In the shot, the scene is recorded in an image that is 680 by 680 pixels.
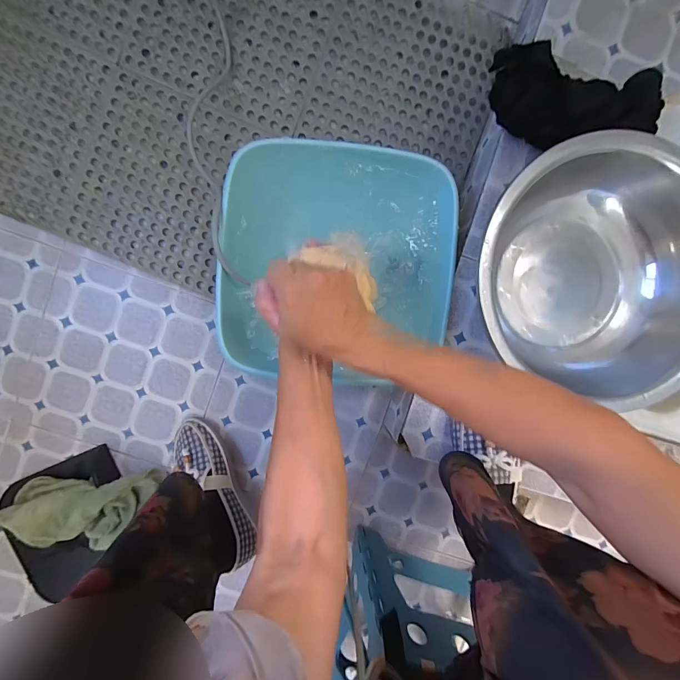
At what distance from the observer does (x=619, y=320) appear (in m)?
0.497

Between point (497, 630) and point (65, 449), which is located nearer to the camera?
point (497, 630)

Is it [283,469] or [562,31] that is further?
[562,31]

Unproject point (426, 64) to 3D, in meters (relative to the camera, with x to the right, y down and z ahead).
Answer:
(0.143, -0.455, 0.565)

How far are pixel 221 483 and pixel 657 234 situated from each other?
2.391 feet

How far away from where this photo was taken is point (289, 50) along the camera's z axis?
556 mm

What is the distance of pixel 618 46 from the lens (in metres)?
0.491

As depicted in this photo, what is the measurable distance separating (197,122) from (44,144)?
0.246 meters

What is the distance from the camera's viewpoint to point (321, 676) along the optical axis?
0.739ft

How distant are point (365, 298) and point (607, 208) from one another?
1.108 ft

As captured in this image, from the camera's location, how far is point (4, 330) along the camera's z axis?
57.8 cm

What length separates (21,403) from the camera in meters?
0.583

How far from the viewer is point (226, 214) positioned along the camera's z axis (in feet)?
1.510

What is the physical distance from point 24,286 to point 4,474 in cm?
32.4

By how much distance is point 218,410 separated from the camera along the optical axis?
23.58 inches

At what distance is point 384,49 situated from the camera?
56.2cm

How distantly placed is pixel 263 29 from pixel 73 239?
46.1cm

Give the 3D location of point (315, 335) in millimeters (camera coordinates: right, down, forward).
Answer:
(-22, -4, 316)

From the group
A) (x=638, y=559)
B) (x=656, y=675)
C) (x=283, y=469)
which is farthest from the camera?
(x=283, y=469)

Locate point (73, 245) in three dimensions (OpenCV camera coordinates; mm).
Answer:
(-442, -156, 567)

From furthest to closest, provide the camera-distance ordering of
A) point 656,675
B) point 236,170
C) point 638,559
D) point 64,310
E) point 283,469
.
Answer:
point 64,310
point 236,170
point 283,469
point 638,559
point 656,675

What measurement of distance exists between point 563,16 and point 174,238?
0.670m

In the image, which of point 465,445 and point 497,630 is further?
point 465,445
